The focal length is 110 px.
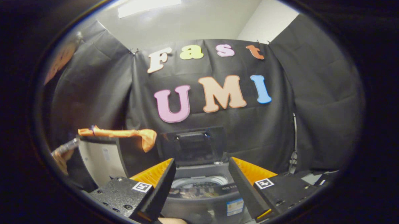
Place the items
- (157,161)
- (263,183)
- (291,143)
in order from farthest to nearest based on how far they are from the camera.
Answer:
(291,143), (157,161), (263,183)

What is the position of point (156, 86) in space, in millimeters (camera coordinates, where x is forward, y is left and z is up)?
(863, 369, 258)

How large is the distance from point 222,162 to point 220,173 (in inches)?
2.83

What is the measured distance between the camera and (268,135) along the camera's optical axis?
2.424ft

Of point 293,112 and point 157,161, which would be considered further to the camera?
point 293,112

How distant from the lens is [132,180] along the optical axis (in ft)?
0.213

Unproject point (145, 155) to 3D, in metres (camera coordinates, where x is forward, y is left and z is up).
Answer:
(0.368, 0.219, -0.198)

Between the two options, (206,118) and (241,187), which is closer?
(241,187)

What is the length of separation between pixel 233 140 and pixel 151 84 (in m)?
0.848

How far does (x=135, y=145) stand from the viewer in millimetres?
319

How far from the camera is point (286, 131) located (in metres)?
0.730

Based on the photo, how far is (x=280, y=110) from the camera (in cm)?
74.8

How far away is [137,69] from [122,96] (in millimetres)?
357

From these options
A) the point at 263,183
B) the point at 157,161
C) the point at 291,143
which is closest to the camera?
the point at 263,183

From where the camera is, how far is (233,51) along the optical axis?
2.843 ft

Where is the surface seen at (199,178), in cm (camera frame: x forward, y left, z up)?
(49.3, 0.2, -42.2)

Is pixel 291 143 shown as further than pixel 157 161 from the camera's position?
Yes

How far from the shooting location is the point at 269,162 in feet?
2.320

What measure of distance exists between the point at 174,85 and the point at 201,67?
28.2 cm

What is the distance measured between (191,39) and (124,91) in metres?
0.891

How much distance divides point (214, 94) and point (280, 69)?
791 mm

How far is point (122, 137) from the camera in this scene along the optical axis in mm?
271

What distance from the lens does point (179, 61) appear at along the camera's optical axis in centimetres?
88.4
